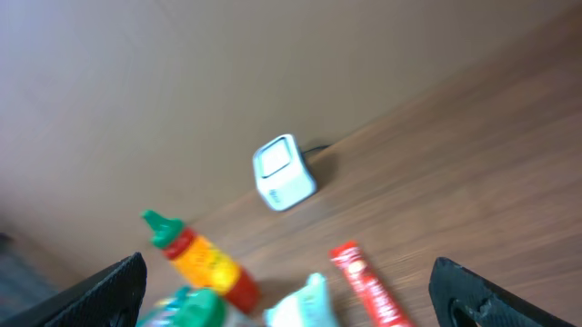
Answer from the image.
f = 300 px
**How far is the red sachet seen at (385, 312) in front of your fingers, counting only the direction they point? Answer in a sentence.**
The approach-axis offset between the TCP and the red sachet is 10.7 cm.

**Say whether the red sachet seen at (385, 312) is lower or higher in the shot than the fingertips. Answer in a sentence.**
The red sachet seen at (385, 312) is lower in the shot.

